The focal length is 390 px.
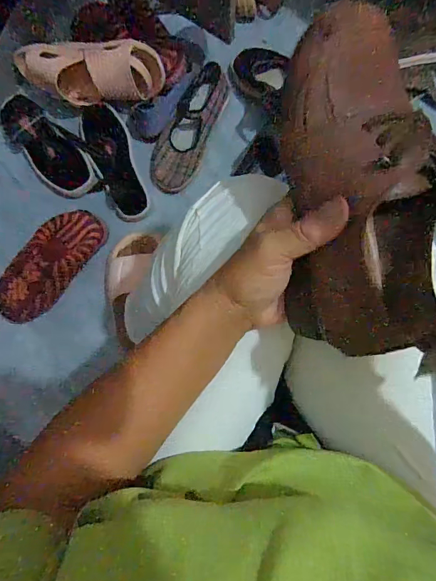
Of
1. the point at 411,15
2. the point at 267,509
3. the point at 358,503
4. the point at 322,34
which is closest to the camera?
the point at 267,509

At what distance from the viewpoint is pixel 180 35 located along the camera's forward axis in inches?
27.79

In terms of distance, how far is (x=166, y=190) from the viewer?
71.4 centimetres

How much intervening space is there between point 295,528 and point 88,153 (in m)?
0.708

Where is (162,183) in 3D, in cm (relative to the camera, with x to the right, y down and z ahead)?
(-10.3, -19.8, 71.5)

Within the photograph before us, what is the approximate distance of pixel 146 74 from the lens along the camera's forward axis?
672mm

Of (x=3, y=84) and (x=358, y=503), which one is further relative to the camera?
(x=3, y=84)

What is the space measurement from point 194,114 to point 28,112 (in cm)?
31.5

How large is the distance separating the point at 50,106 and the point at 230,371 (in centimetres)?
66.7

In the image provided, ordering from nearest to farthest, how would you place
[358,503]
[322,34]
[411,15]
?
[358,503] → [411,15] → [322,34]

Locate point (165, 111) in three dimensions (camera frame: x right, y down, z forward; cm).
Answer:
(-9.7, -33.1, 71.1)

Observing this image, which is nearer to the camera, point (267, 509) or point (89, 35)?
point (267, 509)

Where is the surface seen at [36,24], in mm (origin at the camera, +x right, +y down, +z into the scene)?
(-331, -485, 703)

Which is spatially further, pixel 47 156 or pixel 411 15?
pixel 47 156

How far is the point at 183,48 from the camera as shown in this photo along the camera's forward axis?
0.704 meters

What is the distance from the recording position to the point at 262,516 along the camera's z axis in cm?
21.8

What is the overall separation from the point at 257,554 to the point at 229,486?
70 millimetres

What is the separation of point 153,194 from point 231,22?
337 millimetres

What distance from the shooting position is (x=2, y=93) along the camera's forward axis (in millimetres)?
709

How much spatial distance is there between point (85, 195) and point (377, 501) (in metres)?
0.666

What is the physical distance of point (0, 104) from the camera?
71.3 cm

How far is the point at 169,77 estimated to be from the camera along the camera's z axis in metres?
0.705

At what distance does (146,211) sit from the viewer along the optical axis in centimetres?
71.4
